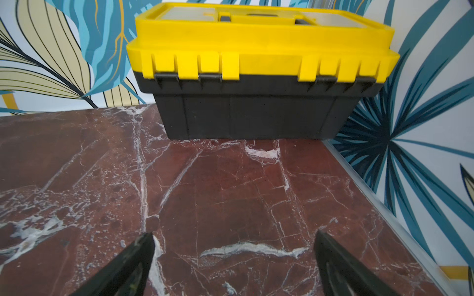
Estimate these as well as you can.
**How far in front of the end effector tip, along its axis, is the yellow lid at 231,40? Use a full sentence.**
The along-axis distance from the fingertips to the yellow lid at 231,40 works out to 167 mm.

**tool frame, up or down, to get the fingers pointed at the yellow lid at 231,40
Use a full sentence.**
To aim directly at the yellow lid at 231,40, the end effector must shift, in its own frame, up.

